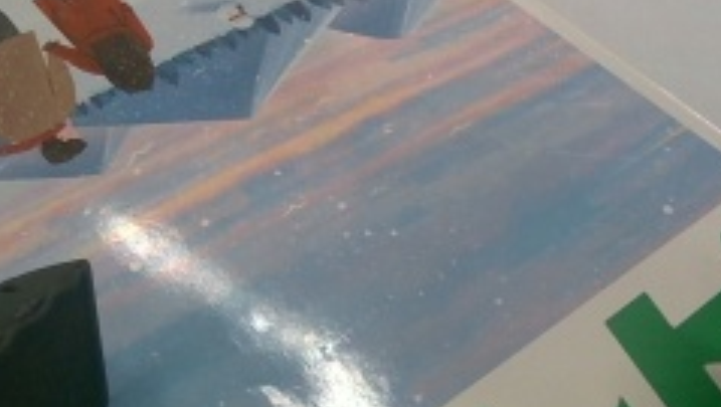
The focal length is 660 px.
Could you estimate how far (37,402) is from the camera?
0.067 m

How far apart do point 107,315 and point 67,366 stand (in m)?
0.029

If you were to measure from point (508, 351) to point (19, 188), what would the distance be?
0.089 metres

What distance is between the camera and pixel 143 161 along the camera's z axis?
0.120 metres

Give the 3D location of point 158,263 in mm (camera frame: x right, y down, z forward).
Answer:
(-33, 10, 107)

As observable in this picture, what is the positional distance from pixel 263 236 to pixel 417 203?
2.7 cm

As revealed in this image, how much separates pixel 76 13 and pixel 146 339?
0.276ft

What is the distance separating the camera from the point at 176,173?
4.66 inches

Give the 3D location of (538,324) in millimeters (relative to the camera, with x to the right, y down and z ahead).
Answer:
(27, 19, 100)

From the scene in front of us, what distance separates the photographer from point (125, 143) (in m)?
0.123

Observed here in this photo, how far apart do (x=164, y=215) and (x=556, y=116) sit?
0.247ft

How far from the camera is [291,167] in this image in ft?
0.391

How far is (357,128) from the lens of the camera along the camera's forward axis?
4.93 inches

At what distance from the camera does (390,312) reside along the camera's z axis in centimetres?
10.1

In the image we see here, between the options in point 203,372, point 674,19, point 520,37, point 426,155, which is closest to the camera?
point 203,372

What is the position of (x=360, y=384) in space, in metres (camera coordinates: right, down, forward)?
(0.000, 0.026, 0.094)

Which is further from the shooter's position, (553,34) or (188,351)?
(553,34)

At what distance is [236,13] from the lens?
0.147 meters

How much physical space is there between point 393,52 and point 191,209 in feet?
0.180

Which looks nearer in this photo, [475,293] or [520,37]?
[475,293]

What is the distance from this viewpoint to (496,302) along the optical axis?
0.102 metres

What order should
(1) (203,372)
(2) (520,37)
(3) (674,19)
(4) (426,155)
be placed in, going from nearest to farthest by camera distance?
(1) (203,372), (4) (426,155), (2) (520,37), (3) (674,19)

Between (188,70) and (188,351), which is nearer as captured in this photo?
(188,351)
